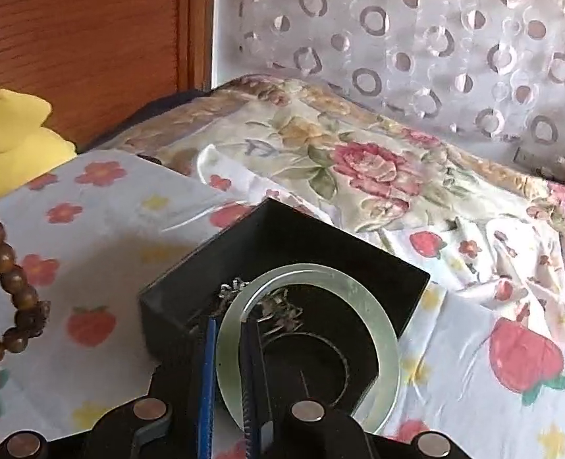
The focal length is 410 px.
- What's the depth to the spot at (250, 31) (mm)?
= 2050
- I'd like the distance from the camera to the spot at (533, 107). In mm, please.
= 1605
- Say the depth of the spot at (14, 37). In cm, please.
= 66.4
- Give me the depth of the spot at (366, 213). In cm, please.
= 87.2
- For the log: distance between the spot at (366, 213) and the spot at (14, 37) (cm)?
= 86.7
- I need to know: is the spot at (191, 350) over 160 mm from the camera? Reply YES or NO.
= NO.
